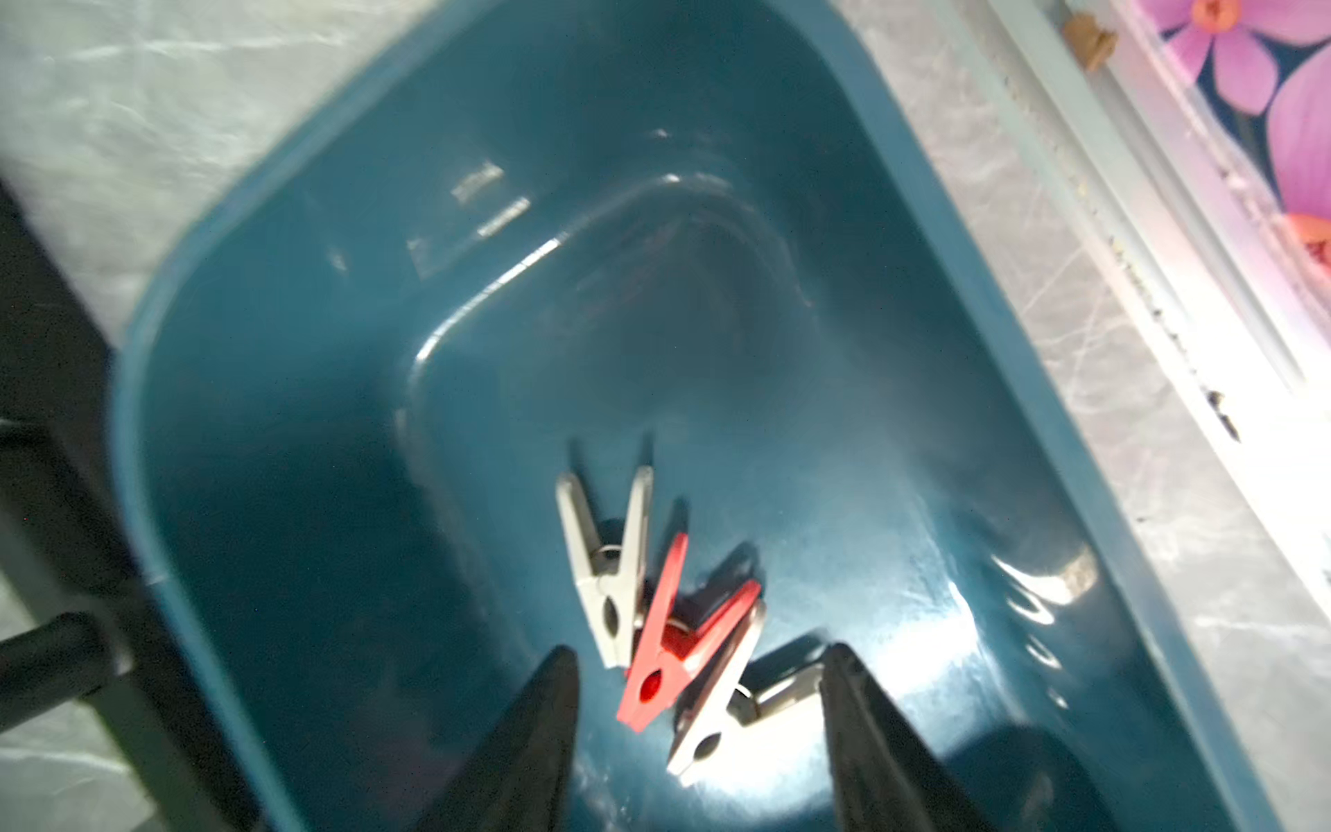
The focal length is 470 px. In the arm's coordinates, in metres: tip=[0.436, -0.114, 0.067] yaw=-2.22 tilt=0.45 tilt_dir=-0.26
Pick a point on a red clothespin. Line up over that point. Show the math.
Red clothespin: pixel (667, 665)
Spot straight below the gripper: (717, 575)
Gap right in the picture ≈ -0.013 m
Gap up in the picture ≈ -0.022 m
Picture right, in the arm's axes = (cos(yaw), sin(yaw)) = (cos(-2.22), sin(-2.22)) = (-0.605, -0.797)
Picture up, in the arm's axes = (-sin(yaw), cos(yaw)) = (0.797, -0.605)
Move = gap right * picture right + gap up * picture up = -0.013 * (-0.605, -0.797) + (-0.022) * (0.797, -0.605) = (-0.010, 0.024) m
Target = tip + move = (0.436, -0.114) + (-0.010, 0.024) = (0.426, -0.090) m
Length of the move = sqrt((-0.010)^2 + 0.024^2) = 0.026 m
Lined up before the move (within 0.02 m)? 0.026 >= 0.02, so no
